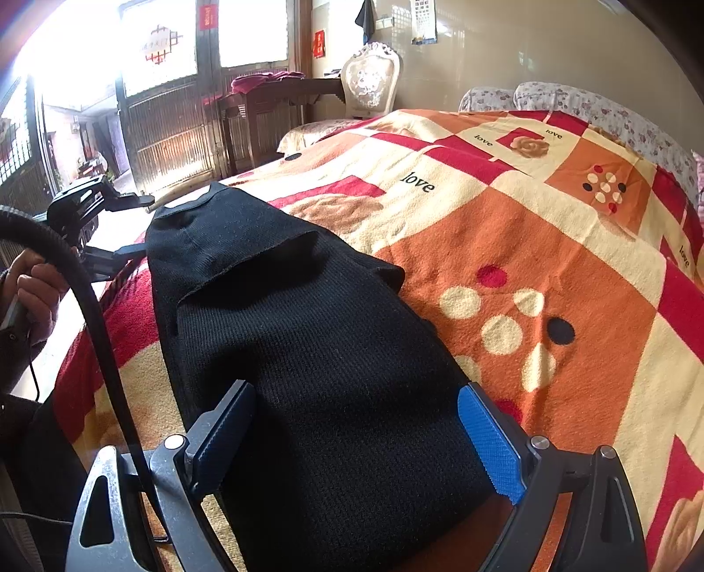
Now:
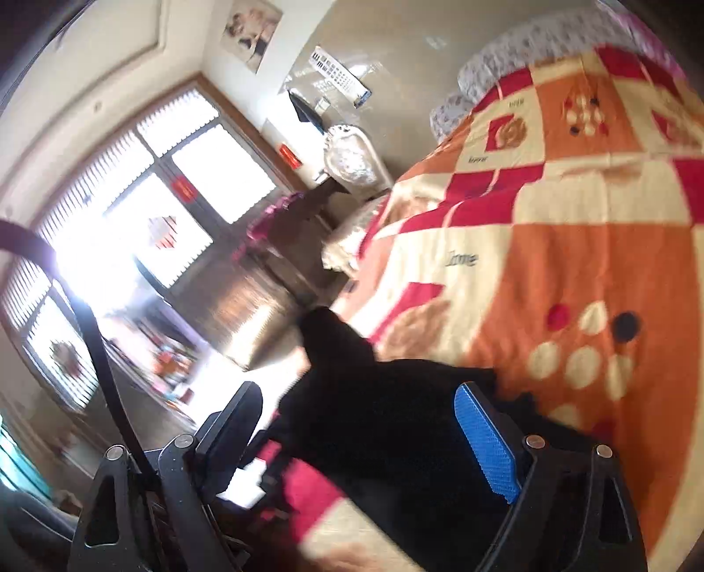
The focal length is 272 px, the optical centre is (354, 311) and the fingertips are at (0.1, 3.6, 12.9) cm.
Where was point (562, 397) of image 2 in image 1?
[468, 349]
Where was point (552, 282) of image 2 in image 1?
[501, 247]
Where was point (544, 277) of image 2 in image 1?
[495, 239]
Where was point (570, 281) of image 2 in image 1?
[521, 258]
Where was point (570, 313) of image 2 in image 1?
[507, 282]
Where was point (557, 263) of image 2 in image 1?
[515, 237]
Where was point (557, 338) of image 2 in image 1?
[483, 292]
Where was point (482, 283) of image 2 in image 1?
[427, 207]
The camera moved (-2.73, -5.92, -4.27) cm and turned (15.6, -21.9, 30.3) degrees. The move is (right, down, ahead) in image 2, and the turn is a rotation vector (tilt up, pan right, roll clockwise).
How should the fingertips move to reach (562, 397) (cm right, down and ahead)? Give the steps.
Match in image 1: (468, 349)
Lens distortion: too large to triangulate
Depth ≈ 15.3 cm
Right of the camera ≈ 15.7 cm
Down from the camera ≈ 6.5 cm
From the fingertips = (right, down, depth) - fingertips = (15.7, 6.5, 15.3) - (0.1, 3.6, 12.9) = (15.6, 2.9, 2.4) cm
If I closed now, would that point be between the fingertips? no
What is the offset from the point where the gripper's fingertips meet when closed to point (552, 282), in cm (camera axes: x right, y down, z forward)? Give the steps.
Match in image 1: (501, 247)
Lens distortion: too large to triangulate
Depth ≈ 22.4 cm
Right of the camera ≈ 20.4 cm
Down from the camera ≈ -3.0 cm
From the fingertips = (right, down, depth) - fingertips = (20.4, -3.0, 22.4) - (0.1, 3.6, 12.9) = (20.3, -6.6, 9.5) cm
If I closed now, would that point be between the fingertips? no
